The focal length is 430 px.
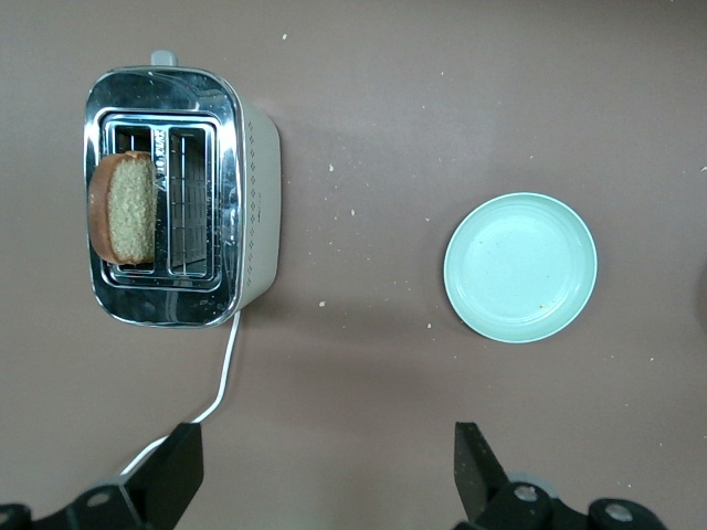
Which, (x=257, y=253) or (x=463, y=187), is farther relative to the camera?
(x=463, y=187)

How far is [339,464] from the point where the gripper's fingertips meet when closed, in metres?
0.51

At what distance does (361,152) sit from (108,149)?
0.29 m

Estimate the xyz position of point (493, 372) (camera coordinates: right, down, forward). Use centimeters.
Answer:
(19.0, 14.4, 59.7)

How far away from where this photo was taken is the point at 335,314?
59.4cm

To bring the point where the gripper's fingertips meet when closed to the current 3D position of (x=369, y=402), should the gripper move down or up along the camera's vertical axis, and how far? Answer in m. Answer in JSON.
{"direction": "down", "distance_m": 0.127}

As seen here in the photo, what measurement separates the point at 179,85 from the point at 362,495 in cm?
58.3

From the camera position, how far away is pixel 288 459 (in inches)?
24.69

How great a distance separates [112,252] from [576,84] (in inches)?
22.35

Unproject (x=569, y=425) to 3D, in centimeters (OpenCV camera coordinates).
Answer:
(30.1, 22.1, 60.3)

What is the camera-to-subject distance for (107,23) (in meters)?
0.55

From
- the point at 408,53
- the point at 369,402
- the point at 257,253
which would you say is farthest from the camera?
the point at 369,402

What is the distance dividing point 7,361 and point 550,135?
82.9 centimetres

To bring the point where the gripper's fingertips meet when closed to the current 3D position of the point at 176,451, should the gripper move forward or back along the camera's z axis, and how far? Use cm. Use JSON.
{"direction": "back", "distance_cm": 3.5}

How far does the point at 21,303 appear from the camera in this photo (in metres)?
0.61

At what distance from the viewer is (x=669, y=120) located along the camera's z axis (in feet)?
1.78

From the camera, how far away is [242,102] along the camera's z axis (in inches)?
16.17

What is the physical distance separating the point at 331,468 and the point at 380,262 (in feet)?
1.03

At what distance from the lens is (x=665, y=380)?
0.59 meters

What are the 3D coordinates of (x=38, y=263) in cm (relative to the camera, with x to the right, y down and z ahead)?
(-45.2, -0.9, 60.1)

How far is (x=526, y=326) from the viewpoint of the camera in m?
0.58

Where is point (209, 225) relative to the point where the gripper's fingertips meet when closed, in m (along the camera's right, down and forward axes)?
(-0.128, -0.104, 0.237)

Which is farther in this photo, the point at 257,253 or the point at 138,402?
the point at 138,402

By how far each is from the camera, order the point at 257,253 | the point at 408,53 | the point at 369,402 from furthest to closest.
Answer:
the point at 369,402, the point at 408,53, the point at 257,253

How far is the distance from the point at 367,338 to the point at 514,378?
213 mm

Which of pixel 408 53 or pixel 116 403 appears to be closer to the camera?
pixel 408 53

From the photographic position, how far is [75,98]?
1.862 feet
